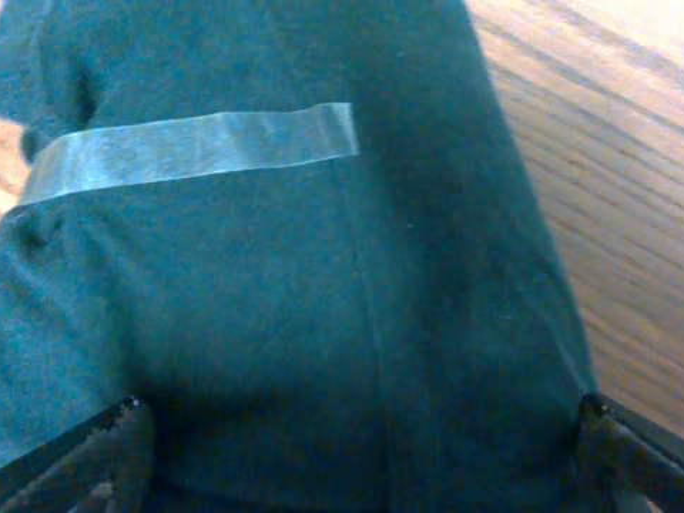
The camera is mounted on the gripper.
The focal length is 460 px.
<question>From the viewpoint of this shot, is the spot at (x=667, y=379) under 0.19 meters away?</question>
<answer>yep</answer>
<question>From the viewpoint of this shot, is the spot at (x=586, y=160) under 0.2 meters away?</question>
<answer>yep</answer>
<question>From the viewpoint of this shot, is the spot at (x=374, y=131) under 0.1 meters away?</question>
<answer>nope</answer>
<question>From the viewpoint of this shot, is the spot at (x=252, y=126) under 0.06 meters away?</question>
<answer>nope</answer>
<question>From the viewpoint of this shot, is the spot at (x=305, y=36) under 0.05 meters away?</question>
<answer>nope</answer>
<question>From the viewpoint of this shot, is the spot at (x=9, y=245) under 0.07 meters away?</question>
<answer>nope</answer>
